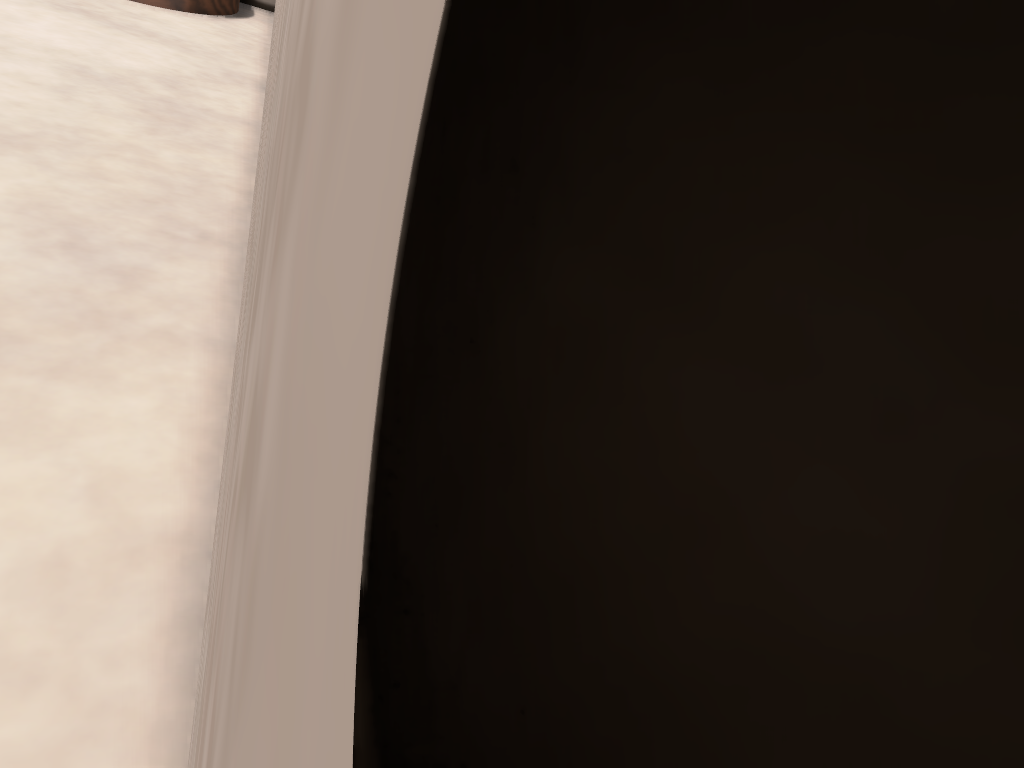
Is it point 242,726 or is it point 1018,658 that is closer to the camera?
point 242,726

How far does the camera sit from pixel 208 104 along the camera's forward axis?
132.2 centimetres

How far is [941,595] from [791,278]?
66 millimetres

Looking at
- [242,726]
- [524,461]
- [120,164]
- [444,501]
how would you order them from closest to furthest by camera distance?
[242,726]
[524,461]
[444,501]
[120,164]

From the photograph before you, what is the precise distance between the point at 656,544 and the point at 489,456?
0.12 metres

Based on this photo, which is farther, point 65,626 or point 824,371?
point 65,626

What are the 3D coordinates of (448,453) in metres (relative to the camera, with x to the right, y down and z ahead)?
(-0.031, 0.034, 0.346)

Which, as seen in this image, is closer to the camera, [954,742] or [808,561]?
[954,742]

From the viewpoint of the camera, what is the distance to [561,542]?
225 mm

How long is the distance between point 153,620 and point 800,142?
18.26 inches

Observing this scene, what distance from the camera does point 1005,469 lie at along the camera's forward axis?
10.1 centimetres

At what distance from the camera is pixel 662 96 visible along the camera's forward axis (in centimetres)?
19.9

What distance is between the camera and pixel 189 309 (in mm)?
748

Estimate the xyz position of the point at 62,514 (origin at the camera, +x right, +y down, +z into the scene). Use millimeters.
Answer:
(-314, 91, 493)

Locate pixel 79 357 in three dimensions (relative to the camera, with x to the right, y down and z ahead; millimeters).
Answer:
(-388, -24, 632)

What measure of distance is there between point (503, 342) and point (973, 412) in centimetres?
20.2

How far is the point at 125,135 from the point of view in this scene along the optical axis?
107.8 centimetres

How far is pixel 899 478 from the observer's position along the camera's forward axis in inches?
4.58

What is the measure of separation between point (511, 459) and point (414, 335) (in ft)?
0.61

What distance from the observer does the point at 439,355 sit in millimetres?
381

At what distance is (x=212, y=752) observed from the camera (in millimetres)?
95

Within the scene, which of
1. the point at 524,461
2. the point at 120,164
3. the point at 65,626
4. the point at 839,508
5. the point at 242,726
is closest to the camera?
the point at 242,726

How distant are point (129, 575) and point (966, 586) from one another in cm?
49.7
